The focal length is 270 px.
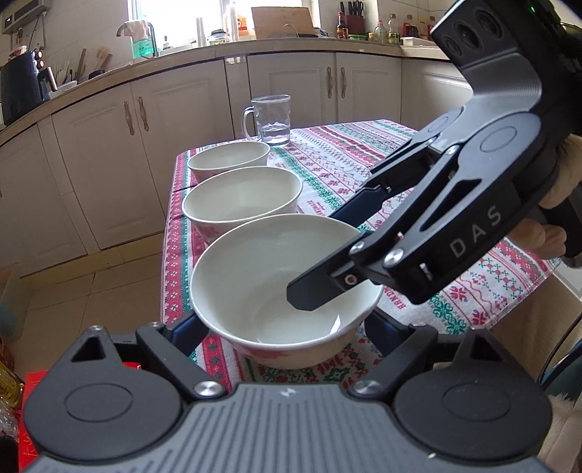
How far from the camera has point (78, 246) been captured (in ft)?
3.340

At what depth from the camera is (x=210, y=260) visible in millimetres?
168

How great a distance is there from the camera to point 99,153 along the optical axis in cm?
86.0

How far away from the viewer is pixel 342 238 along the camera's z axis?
176 mm

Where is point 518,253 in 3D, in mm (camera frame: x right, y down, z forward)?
(240, 9, 207)

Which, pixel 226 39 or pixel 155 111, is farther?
pixel 226 39

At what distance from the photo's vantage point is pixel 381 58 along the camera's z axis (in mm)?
1003

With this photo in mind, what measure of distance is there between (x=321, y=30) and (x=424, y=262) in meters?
1.717

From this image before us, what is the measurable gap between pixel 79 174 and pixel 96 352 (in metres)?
1.173

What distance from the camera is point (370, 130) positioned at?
0.586 metres

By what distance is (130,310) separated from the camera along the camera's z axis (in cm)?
93.1

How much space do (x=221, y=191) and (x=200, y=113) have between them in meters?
0.848

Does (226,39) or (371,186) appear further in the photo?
(226,39)

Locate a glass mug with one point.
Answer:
(271, 120)

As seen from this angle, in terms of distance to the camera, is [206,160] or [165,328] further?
[206,160]

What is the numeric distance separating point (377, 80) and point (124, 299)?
1.499 metres

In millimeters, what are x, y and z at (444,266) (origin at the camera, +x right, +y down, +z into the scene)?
(49, 7, 75)

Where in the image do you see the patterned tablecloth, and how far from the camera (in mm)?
(364, 160), 426 mm

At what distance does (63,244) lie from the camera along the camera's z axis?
3.210ft
